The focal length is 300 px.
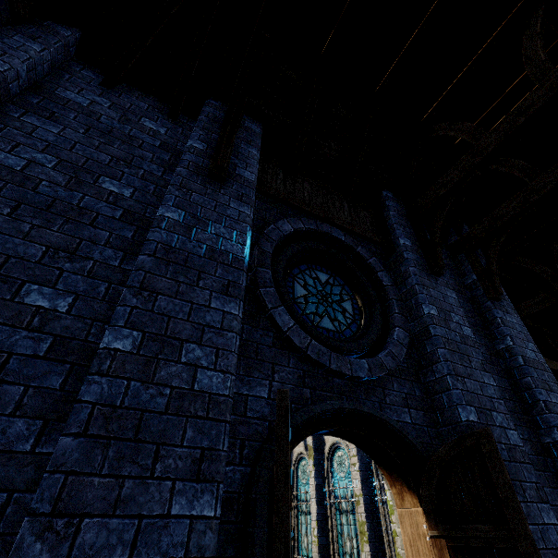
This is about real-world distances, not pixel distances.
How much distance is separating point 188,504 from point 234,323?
52.7 inches

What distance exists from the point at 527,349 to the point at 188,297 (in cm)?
586

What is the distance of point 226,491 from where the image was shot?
2261mm

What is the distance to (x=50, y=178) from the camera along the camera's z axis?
9.94 ft

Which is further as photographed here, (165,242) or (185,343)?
(165,242)

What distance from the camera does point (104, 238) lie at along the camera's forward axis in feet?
9.58

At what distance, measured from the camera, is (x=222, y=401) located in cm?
225

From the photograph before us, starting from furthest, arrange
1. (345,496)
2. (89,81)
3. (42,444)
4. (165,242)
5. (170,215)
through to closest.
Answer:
(345,496), (89,81), (170,215), (165,242), (42,444)

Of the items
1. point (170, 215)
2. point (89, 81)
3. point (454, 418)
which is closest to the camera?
point (170, 215)

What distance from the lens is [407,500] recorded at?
315cm

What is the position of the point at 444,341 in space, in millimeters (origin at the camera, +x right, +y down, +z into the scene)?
(2327, 879, 4122)

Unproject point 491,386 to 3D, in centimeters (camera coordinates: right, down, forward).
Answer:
(293, 148, 402)

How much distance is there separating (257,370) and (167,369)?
1013 millimetres

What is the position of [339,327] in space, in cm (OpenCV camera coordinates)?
(86, 70, 419)

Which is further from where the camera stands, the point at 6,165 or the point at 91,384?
the point at 6,165

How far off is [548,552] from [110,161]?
6.23 meters

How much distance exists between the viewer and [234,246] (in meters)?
3.28

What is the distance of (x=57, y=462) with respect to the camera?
165cm

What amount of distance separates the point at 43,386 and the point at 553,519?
5070 millimetres

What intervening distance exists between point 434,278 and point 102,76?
6138 millimetres

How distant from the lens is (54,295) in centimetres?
241

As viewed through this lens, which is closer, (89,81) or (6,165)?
(6,165)

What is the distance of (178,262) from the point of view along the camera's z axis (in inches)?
110
